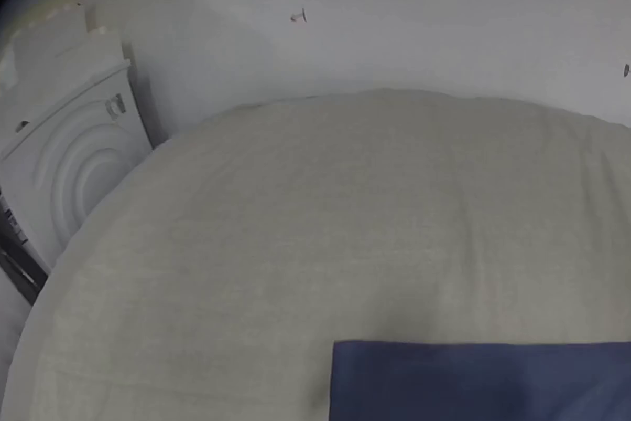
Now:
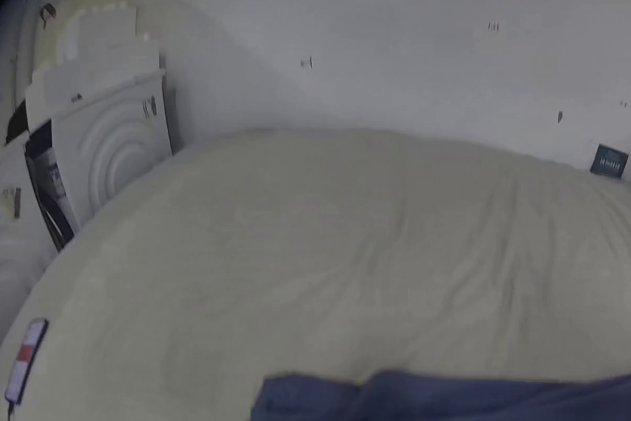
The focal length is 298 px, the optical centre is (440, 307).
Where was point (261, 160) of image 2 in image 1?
[241, 152]
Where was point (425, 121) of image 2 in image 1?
[460, 76]
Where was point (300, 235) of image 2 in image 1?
[289, 310]
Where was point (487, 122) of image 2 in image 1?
[539, 75]
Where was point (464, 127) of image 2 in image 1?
[511, 83]
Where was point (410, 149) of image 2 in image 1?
[449, 115]
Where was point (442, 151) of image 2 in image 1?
[493, 115]
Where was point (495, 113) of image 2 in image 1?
[549, 65]
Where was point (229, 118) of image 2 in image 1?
[213, 99]
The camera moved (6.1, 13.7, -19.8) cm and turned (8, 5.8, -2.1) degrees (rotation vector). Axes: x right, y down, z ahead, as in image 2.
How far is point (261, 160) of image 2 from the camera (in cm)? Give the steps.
In image 1: (241, 152)
Lens distortion: too large to triangulate
Depth by eye ≈ 61.4 cm
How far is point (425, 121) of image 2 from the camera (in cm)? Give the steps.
In image 1: (460, 76)
Lens distortion: too large to triangulate
Depth by eye ≈ 97.4 cm
